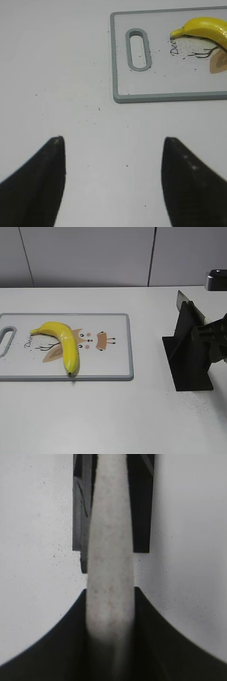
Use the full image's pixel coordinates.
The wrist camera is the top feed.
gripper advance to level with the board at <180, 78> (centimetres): 30.9
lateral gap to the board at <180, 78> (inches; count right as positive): +4.3
